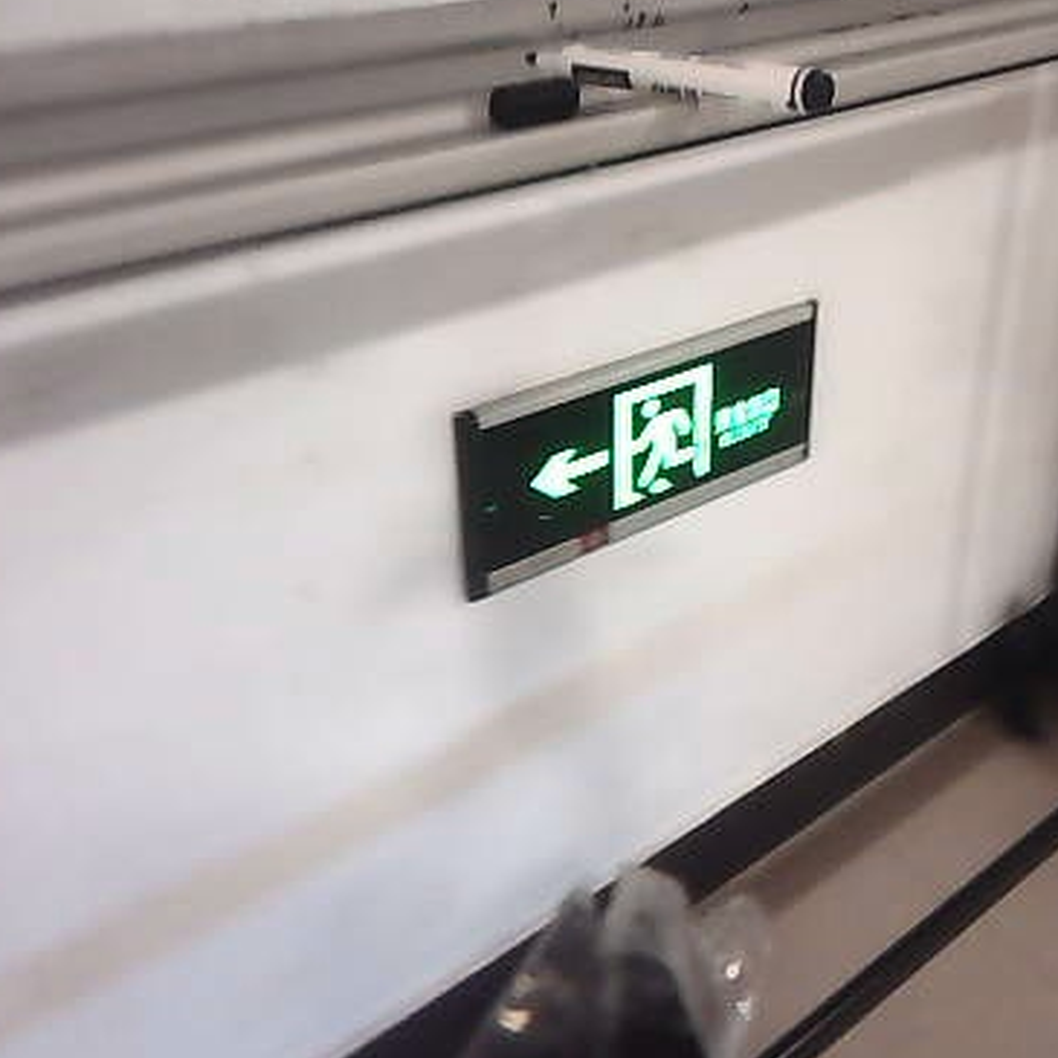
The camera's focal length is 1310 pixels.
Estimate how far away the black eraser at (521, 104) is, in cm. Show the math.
True size ≈ 3.6 cm
Edge pixels: (488, 110), (579, 95)
Size in pixels = √((579 − 488)² + (110 − 95)²) = 92 px
Depth = focal length × true size / size in pixels = 1310 × 3.6 / 92 = 51.3 cm
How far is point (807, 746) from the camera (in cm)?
143.0
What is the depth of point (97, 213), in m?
0.401
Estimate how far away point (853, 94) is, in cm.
53.6
